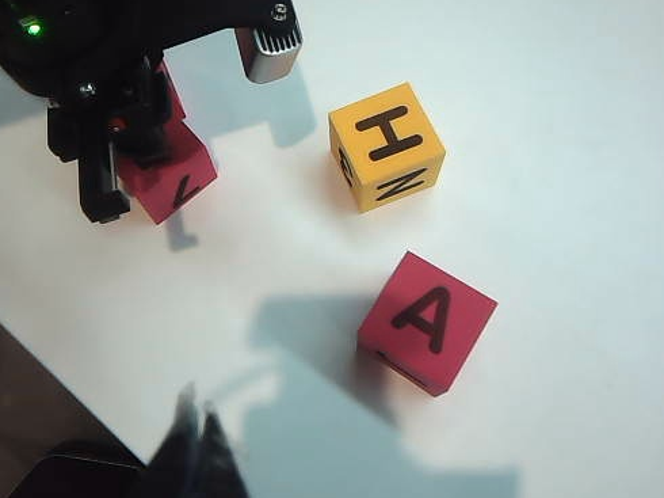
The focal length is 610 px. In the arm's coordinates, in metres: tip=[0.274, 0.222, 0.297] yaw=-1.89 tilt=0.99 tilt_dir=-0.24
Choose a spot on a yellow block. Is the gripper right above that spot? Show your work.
Yellow block: pixel (386, 147)
Going straight down, the gripper lands at: (308, 461)
Offset right in the image ≈ 0.050 m
Offset up in the image ≈ 0.161 m
Image right, in the arm's axes = (cos(yaw), sin(yaw)) = (cos(-1.89), sin(-1.89)) = (-0.314, -0.949)
Image up, in the arm's axes = (-sin(yaw), cos(yaw)) = (0.949, -0.314)
Move = offset right × image right + offset up × image up = 0.050 × (-0.314, -0.949) + 0.161 × (0.949, -0.314) = (0.137, -0.098) m
Goal = tip + move = (0.274, 0.222) + (0.137, -0.098) = (0.411, 0.124) m
Length of the move = √(0.137² + (-0.098)²) = 0.168 m
Lined up (within 0.02 m)? 0.168 ≥ 0.02, so no
